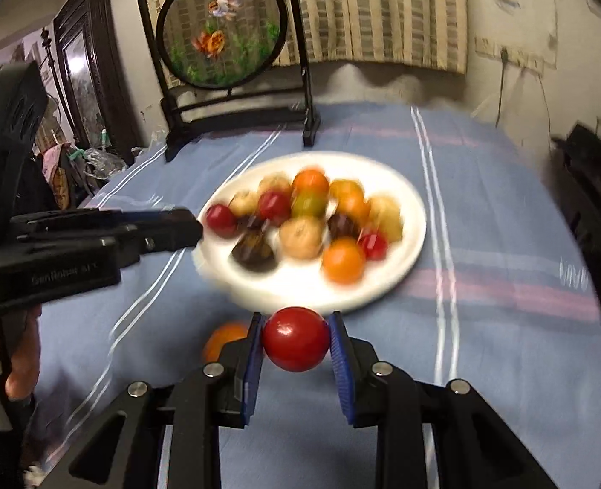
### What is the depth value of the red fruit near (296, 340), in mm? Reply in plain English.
Relative to the camera, the red fruit near (296, 340) sits at a depth of 104 millimetres.

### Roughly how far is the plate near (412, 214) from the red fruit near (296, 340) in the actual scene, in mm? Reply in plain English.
The actual distance between the plate near (412, 214) and the red fruit near (296, 340) is close to 214 millimetres.

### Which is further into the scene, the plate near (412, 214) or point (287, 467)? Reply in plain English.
Of the plate near (412, 214) and point (287, 467), the one with the larger depth is the plate near (412, 214).

